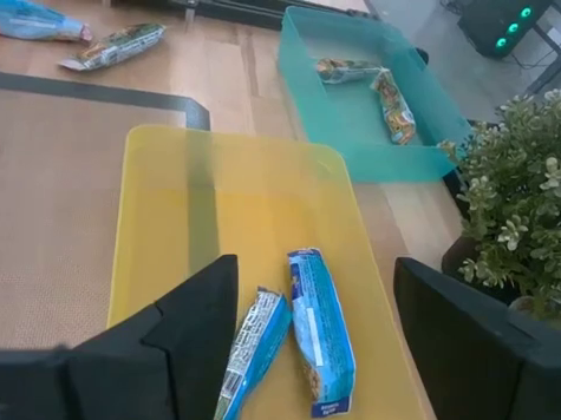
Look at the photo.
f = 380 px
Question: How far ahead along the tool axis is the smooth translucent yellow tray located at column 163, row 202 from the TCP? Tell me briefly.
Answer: The smooth translucent yellow tray located at column 163, row 202: 0.230 meters.

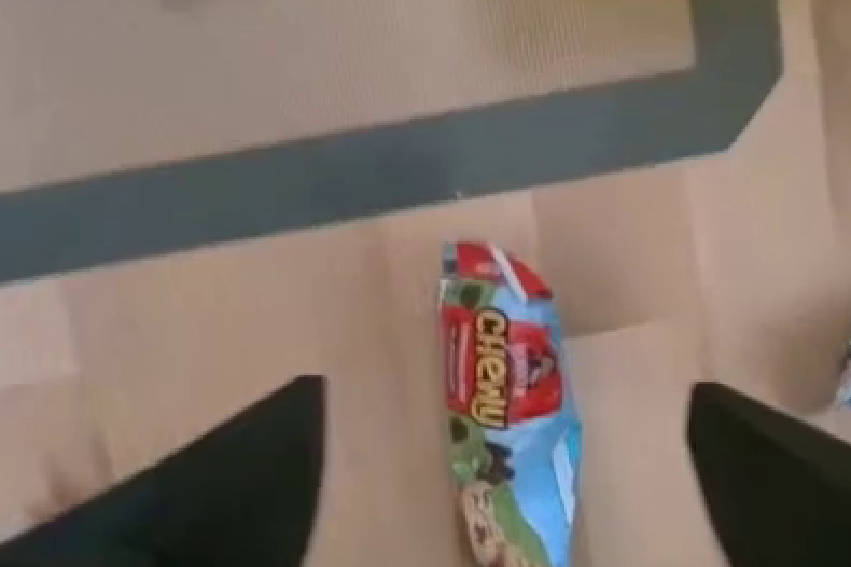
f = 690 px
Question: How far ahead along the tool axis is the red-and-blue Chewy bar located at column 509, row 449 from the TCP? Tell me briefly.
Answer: The red-and-blue Chewy bar located at column 509, row 449: 0.085 meters.

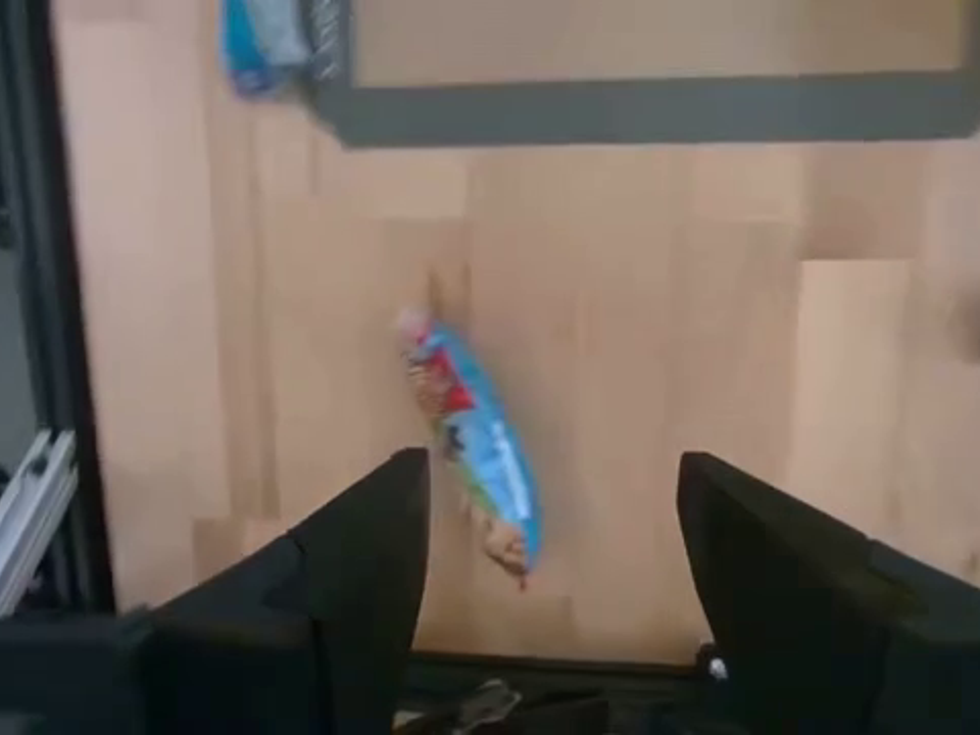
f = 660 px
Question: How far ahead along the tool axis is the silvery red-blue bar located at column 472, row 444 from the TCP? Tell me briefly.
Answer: The silvery red-blue bar located at column 472, row 444: 0.179 meters.

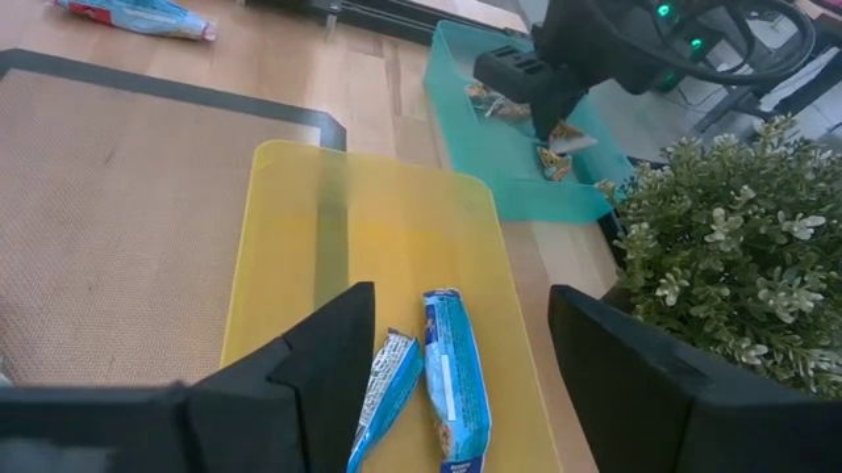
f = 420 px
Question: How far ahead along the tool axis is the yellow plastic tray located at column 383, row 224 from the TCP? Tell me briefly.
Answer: The yellow plastic tray located at column 383, row 224: 0.266 meters.

